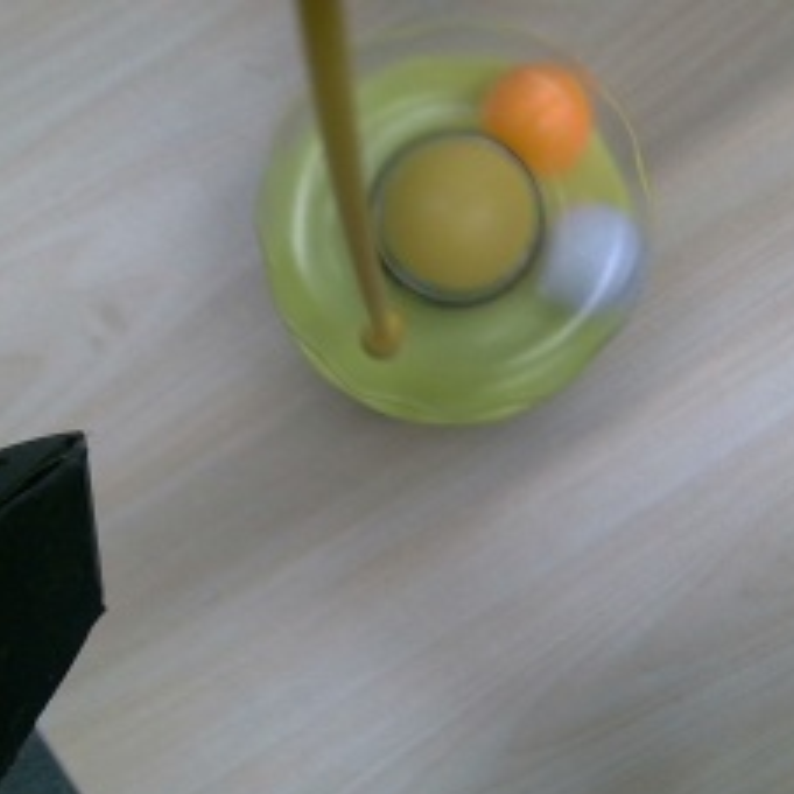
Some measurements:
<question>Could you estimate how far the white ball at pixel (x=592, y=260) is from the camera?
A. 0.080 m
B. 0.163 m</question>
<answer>B.</answer>
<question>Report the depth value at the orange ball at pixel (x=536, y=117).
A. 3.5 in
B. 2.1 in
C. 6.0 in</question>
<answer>C.</answer>
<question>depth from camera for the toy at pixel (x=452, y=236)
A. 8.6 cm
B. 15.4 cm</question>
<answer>B.</answer>
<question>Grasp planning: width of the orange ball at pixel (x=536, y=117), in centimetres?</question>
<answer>2.3 cm</answer>
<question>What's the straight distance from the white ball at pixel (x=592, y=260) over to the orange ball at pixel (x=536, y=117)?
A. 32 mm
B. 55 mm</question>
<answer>A.</answer>
